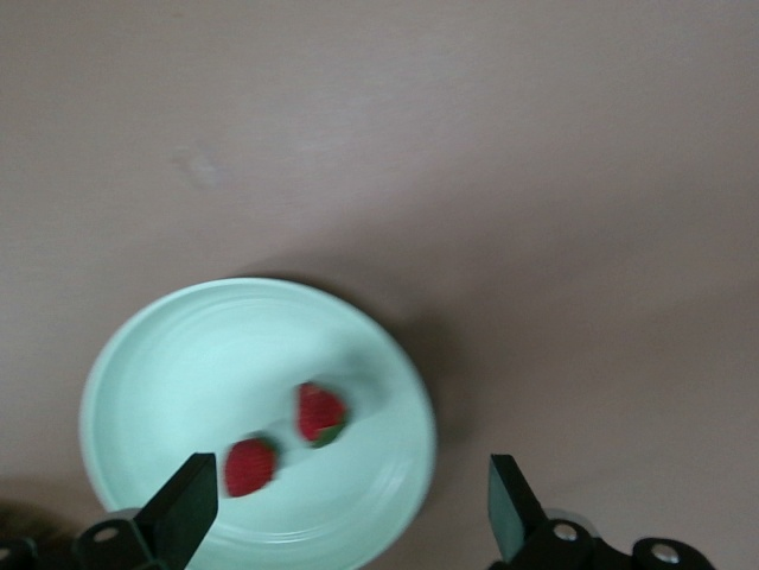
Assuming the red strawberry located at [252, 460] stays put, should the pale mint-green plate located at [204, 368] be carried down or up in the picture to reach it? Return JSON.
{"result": "down"}
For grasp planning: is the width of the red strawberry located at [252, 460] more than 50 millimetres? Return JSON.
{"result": false}
